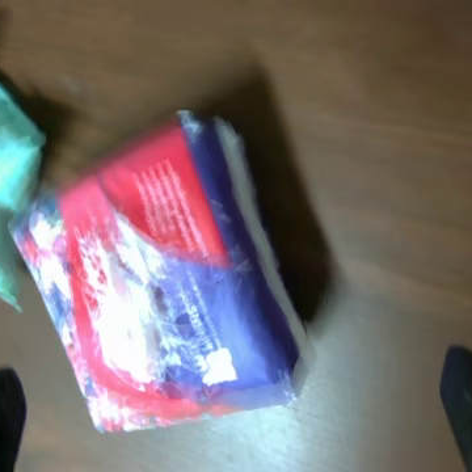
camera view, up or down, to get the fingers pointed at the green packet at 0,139 Up
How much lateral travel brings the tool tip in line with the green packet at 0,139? Left by 12.2cm
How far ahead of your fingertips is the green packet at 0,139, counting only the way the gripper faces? Approx. 16.3cm
